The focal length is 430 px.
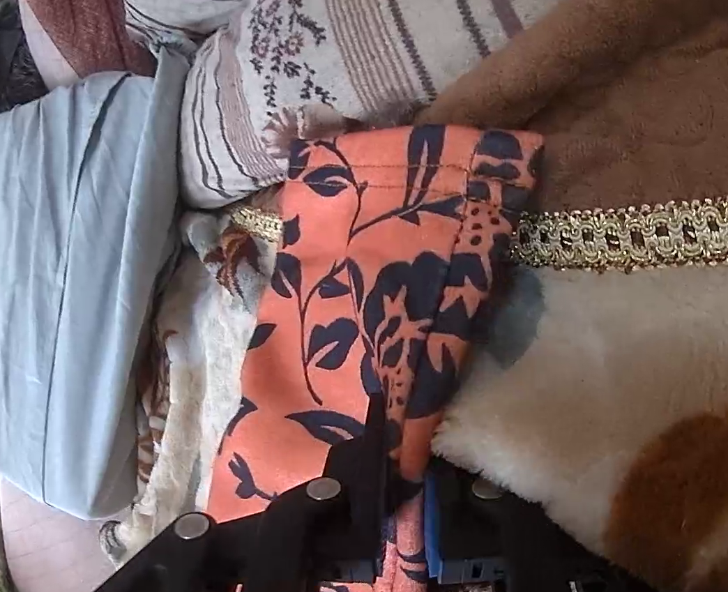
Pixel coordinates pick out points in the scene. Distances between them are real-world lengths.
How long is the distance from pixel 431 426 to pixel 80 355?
0.236 m

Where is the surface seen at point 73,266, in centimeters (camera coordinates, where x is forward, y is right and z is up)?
(22.6, -18.5, 1.8)

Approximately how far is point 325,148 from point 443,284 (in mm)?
54

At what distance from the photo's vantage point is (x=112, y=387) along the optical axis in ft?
0.755

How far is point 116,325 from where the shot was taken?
0.758ft

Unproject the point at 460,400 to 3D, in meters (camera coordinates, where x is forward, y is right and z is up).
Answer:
(0.090, 0.021, -0.023)

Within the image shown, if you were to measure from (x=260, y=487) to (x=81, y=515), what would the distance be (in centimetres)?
22.9

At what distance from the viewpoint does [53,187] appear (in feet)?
0.767

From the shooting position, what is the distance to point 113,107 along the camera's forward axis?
0.237 metres

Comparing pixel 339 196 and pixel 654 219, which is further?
pixel 339 196

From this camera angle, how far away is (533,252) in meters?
0.091

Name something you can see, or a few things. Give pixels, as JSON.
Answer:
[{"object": "grey pillow", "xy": [21, 252]}, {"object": "striped pillow", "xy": [392, 8]}]

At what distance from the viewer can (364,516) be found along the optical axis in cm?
7.1

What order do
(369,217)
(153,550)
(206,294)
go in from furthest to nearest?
(206,294)
(369,217)
(153,550)

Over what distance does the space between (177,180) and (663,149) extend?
0.257m

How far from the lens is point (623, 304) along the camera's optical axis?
8.1 cm

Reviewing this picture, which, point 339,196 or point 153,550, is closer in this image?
point 153,550

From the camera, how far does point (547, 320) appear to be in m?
0.090
